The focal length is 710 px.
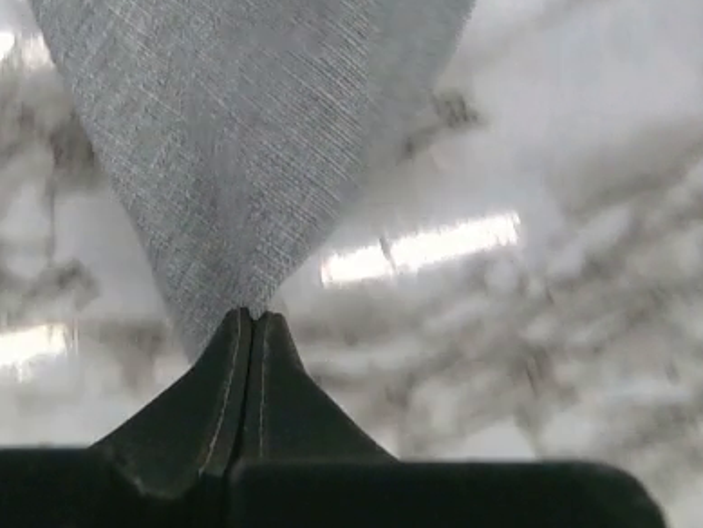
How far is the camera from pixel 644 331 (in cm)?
24.7

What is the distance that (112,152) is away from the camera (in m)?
0.148

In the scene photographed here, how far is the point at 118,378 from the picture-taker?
20.4 centimetres

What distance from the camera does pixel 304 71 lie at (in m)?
0.148

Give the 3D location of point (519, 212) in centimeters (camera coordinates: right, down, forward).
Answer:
(5.1, -1.6, 22.1)

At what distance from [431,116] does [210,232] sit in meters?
0.087

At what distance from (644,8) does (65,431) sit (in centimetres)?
21.0

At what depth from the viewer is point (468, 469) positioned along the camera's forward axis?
0.114 feet

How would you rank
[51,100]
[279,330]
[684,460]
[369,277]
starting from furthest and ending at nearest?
[684,460] → [369,277] → [51,100] → [279,330]

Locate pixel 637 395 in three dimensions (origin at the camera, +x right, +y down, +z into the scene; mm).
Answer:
(98, 45, 255)

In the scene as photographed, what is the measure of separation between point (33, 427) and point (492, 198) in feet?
0.500

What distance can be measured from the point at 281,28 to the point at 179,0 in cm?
2.2

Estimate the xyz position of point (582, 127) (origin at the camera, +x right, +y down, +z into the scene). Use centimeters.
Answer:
(6.9, -4.1, 21.7)

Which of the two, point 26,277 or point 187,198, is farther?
point 26,277

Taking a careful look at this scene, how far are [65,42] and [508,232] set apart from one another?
13.8 centimetres

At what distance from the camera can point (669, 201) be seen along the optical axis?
234 millimetres

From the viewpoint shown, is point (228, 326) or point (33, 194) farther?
point (33, 194)

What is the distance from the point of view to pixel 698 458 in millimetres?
272

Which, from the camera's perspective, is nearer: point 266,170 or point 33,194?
point 266,170

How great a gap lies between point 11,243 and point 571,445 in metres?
0.195

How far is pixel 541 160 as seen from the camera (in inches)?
8.54

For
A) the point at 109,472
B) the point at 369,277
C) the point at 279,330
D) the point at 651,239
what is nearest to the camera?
the point at 109,472

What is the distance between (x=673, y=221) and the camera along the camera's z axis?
0.236m
